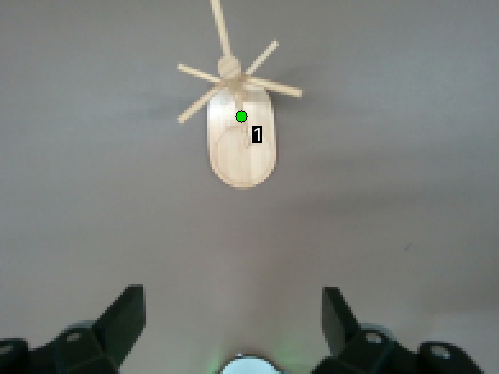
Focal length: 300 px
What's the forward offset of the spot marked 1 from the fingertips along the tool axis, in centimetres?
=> 33.3cm
